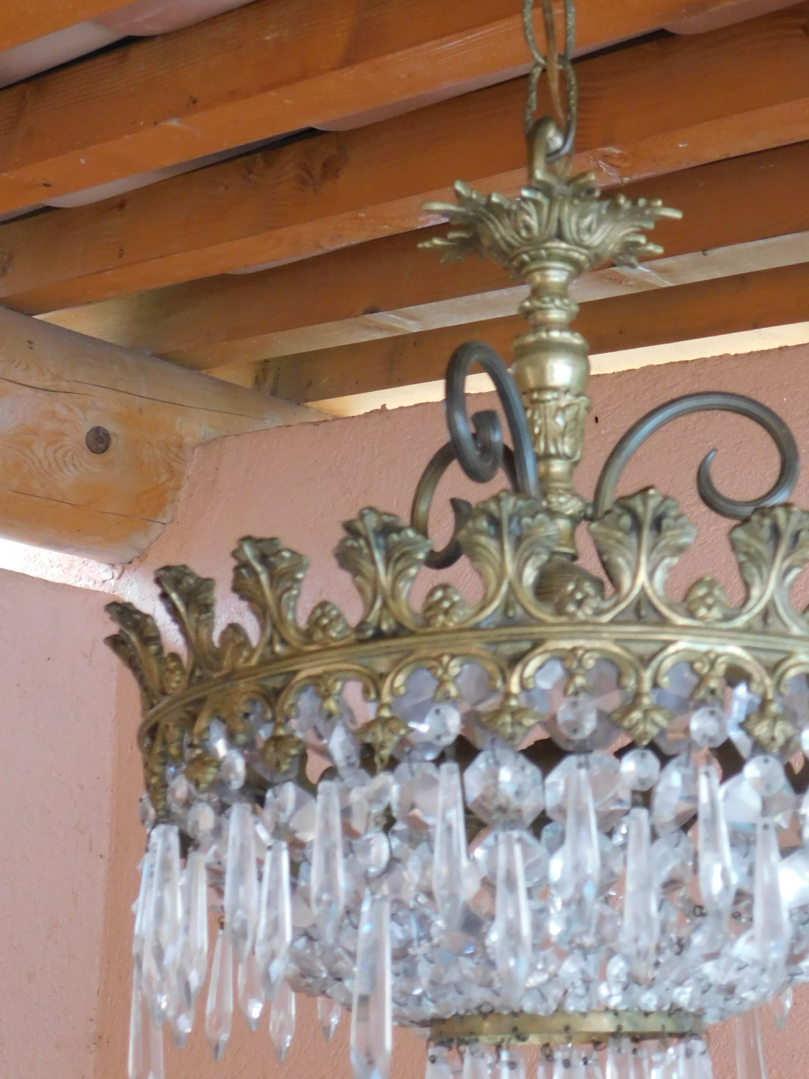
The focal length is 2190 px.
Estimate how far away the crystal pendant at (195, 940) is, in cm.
84.8
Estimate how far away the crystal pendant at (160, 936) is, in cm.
89.2
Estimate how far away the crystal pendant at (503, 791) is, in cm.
84.2
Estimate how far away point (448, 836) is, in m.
0.807
